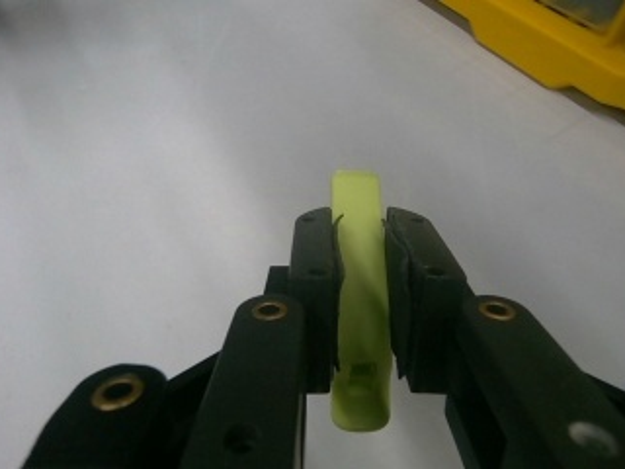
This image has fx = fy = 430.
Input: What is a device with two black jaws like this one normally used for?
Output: Gripping and picking up objects
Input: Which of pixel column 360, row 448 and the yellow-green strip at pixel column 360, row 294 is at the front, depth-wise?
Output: The yellow-green strip at pixel column 360, row 294
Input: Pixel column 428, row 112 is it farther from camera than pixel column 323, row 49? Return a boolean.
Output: False
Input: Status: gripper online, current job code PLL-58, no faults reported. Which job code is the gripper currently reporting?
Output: PLL-58
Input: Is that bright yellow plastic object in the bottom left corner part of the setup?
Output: The bright yellow plastic object is in the top right corner, not the bottom left.
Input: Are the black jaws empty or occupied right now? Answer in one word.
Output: Occupied
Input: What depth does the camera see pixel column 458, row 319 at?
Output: 70 mm
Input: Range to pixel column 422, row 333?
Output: 75 mm
